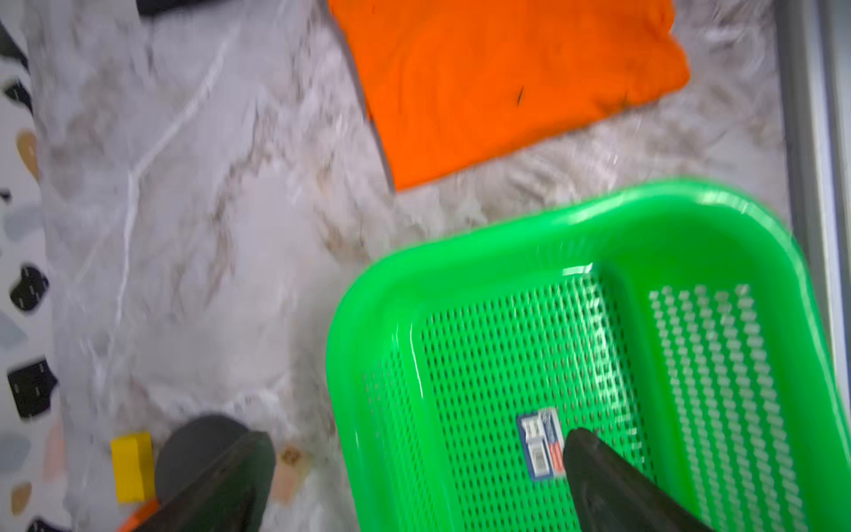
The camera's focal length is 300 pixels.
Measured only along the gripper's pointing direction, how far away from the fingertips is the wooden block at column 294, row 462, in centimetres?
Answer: 10.1 centimetres.
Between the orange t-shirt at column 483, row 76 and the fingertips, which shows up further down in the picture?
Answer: The fingertips.
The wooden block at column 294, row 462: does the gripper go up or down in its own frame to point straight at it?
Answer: Down.
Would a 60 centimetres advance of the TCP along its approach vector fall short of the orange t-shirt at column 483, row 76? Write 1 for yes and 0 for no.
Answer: 0
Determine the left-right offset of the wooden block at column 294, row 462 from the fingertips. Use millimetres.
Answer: Left 111 millimetres.
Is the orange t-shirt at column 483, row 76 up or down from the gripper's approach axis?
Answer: Up.
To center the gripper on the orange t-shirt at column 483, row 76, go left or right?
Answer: Right.
